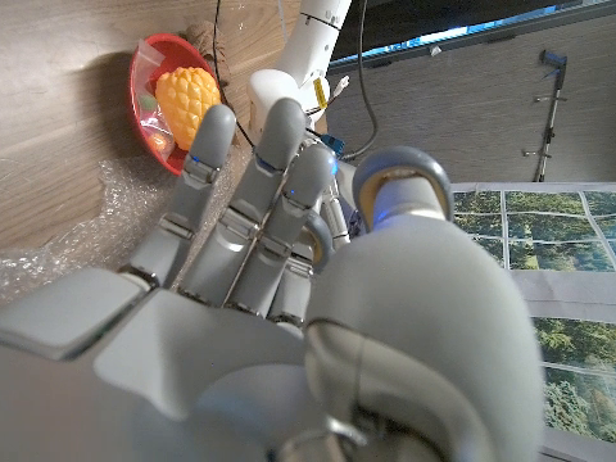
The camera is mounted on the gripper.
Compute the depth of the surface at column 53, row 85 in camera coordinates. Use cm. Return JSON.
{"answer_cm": 26.5}
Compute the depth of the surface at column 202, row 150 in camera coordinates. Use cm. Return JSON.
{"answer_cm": 10.8}
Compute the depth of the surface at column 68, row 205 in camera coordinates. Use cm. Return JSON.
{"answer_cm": 27.8}
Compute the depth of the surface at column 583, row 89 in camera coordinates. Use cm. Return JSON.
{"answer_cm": 166.6}
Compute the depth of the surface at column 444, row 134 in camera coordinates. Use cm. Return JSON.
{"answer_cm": 196.8}
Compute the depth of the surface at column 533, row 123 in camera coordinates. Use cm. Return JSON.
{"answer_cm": 180.1}
